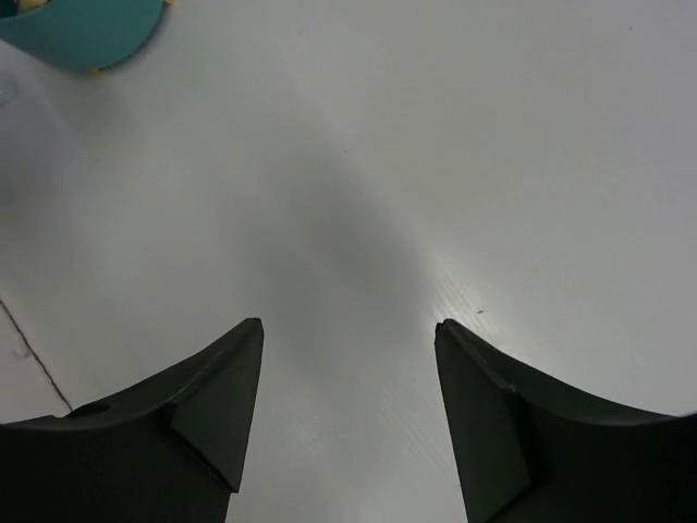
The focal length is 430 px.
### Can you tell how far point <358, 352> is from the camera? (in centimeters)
34.3

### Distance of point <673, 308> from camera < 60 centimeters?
yes

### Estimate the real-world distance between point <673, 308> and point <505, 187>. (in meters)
0.154

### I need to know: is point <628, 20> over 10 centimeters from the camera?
yes

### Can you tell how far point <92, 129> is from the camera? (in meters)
0.374

